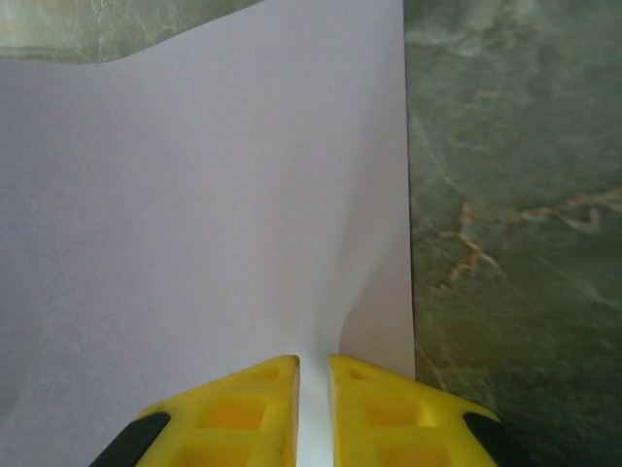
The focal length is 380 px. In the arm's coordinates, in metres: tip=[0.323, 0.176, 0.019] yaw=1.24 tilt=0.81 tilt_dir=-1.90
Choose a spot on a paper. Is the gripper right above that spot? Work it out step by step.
Paper: at (204, 187)
Going straight down, the gripper lands at: (316, 373)
Offset right in the picture: about -0.041 m
Offset up in the picture: about 0.038 m
Picture right, in the arm's axes = (cos(yaw), sin(yaw)) = (cos(1.24), sin(1.24)) = (0.325, 0.946)
Picture up, in the arm's axes = (-sin(yaw), cos(yaw)) = (-0.946, 0.325)
Move = offset right * picture right + offset up * picture up = -0.041 * (0.325, 0.946) + 0.038 * (-0.946, 0.325) = (-0.049, -0.026) m
Goal = tip + move = (0.323, 0.176) + (-0.049, -0.026) = (0.274, 0.150) m
Length of the move = sqrt((-0.049)^2 + (-0.026)^2) = 0.055 m
Lined up (within 0.02 m)? 0.055 >= 0.02, so no
